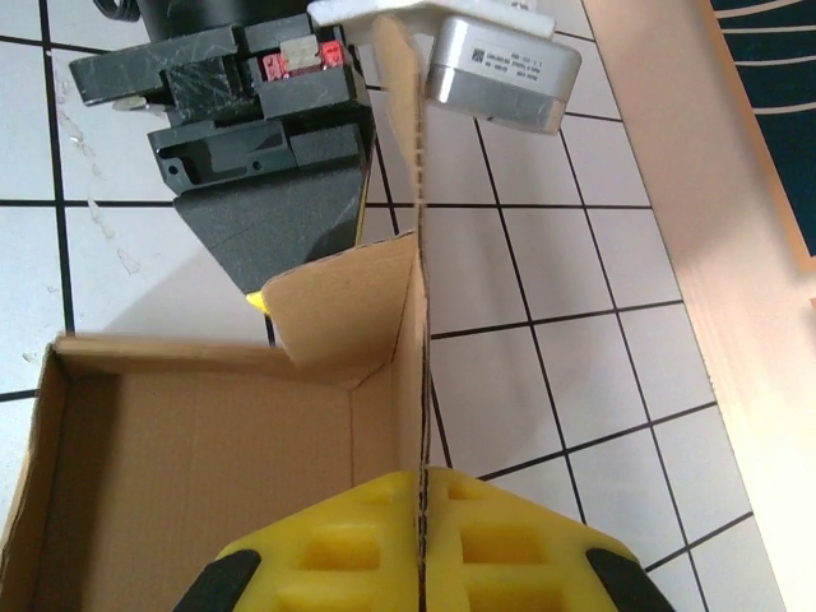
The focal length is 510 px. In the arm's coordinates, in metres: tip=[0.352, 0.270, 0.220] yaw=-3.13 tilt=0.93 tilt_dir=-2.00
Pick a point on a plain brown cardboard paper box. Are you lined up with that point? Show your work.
Plain brown cardboard paper box: at (191, 472)
Where the gripper would land if lowered vertically: (228, 498)
Offset right in the picture ≈ -0.019 m
Offset up in the picture ≈ 0.012 m
Picture right, in the arm's axes = (cos(yaw), sin(yaw)) = (cos(-3.13), sin(-3.13)) = (-1.000, -0.012)
Picture up, in the arm's axes = (-sin(yaw), cos(yaw)) = (0.012, -1.000)
Move = offset right × picture right + offset up × picture up = -0.019 × (-1.000, -0.012) + 0.012 × (0.012, -1.000) = (0.019, -0.012) m
New position = tip + move = (0.352, 0.270) + (0.019, -0.012) = (0.371, 0.258) m
Distance to move = √(0.019² + (-0.012)²) = 0.022 m
Lined up (within 0.02 m)? 0.022 ≥ 0.02, so no
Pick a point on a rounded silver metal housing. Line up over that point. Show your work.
Rounded silver metal housing: at (459, 100)
Where the gripper would land if lowered vertically: (228, 498)
Offset right in the picture ≈ 0.020 m
Offset up in the picture ≈ 0.107 m
Picture right, in the arm's axes = (cos(yaw), sin(yaw)) = (cos(-3.13), sin(-3.13)) = (-1.000, -0.012)
Picture up, in the arm's axes = (-sin(yaw), cos(yaw)) = (0.012, -1.000)
Move = offset right × picture right + offset up × picture up = 0.020 × (-1.000, -0.012) + 0.107 × (0.012, -1.000) = (-0.019, -0.107) m
New position = tip + move = (0.352, 0.270) + (-0.019, -0.107) = (0.333, 0.163) m
Distance to move = √((-0.019)² + (-0.107)²) = 0.109 m
Lined up before moving (within 0.02 m)? 0.109 ≥ 0.02, so no
